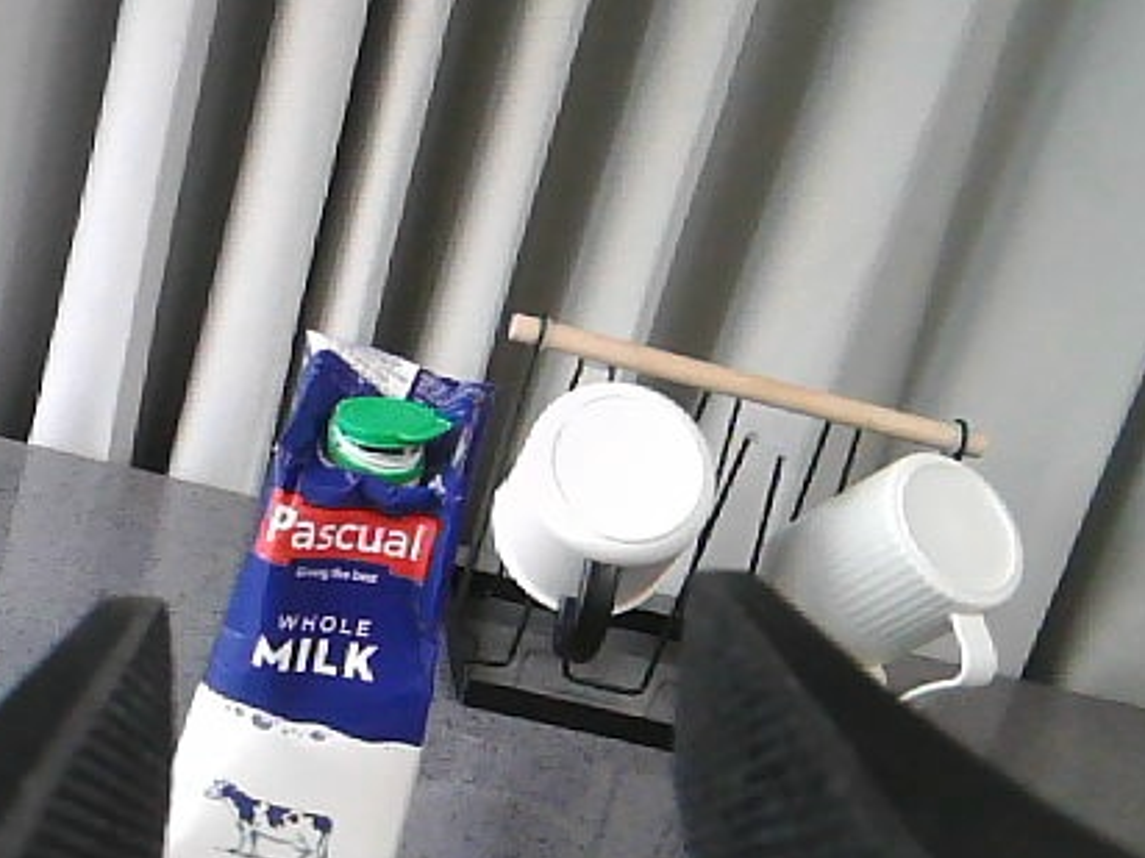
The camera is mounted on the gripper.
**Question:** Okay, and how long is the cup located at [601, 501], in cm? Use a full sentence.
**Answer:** The longest measurement of the cup located at [601, 501] is around 11.8 cm.

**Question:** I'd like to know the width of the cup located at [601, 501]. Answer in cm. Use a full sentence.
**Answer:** The real width of the cup located at [601, 501] is roughly 8.4 cm.

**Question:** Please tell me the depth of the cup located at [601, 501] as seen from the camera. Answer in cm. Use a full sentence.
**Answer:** In this image, the depth of the cup located at [601, 501] is roughly 60.2 cm.

